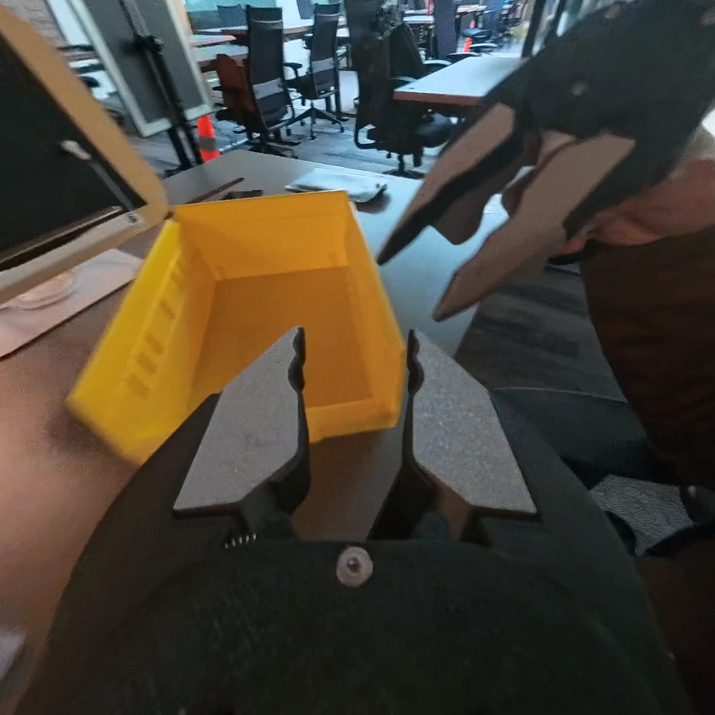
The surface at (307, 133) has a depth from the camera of 349 cm.
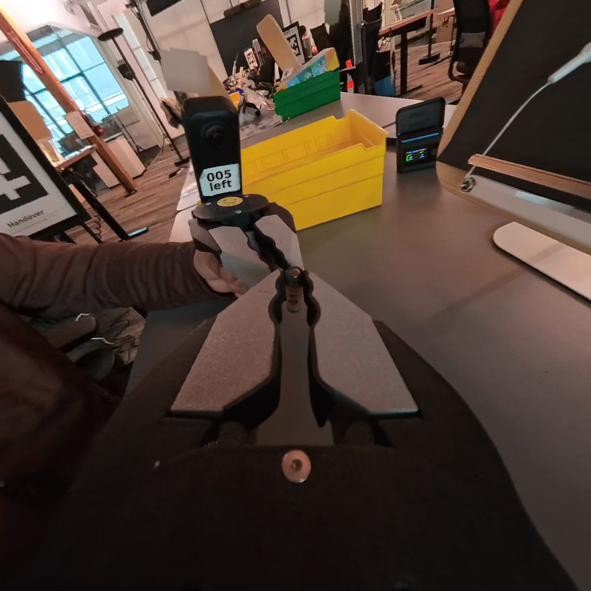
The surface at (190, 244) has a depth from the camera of 34 cm.
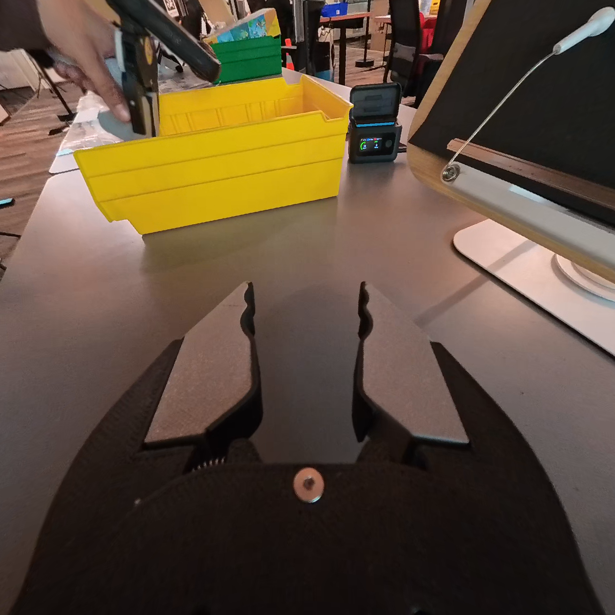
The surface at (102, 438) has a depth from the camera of 6 cm.
